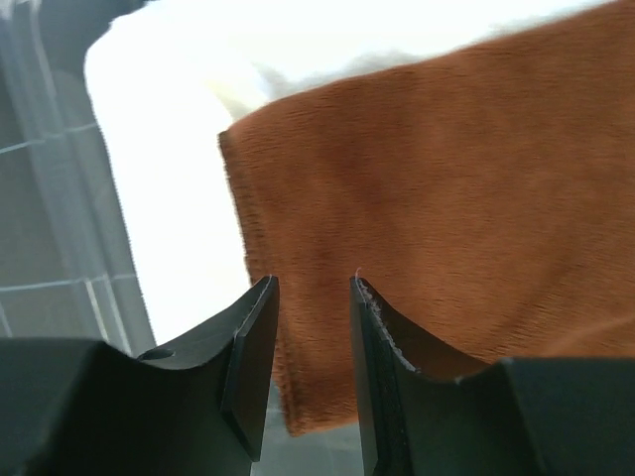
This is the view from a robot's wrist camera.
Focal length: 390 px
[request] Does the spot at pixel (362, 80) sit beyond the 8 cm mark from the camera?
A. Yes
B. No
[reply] A.
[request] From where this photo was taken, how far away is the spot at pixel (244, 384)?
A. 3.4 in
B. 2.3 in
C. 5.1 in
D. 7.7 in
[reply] A.
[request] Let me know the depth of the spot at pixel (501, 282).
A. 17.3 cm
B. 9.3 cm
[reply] A.
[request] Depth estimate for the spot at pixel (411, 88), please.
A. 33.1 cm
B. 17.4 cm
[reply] B.
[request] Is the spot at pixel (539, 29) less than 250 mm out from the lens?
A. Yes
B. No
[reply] A.
